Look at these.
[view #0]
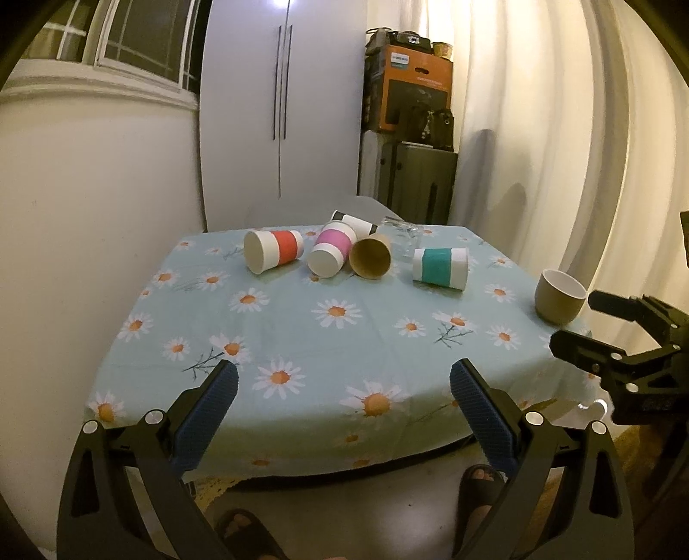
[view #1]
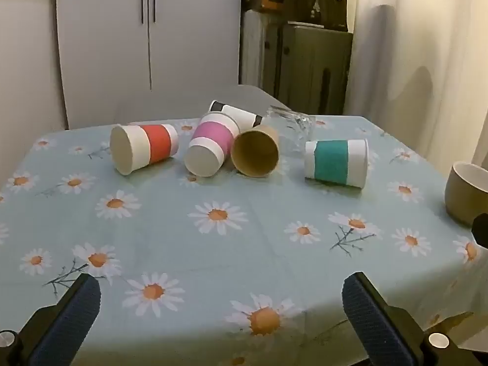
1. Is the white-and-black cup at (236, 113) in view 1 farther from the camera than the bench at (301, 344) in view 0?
yes
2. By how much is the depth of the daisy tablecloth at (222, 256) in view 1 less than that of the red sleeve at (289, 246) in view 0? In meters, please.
0.141 m
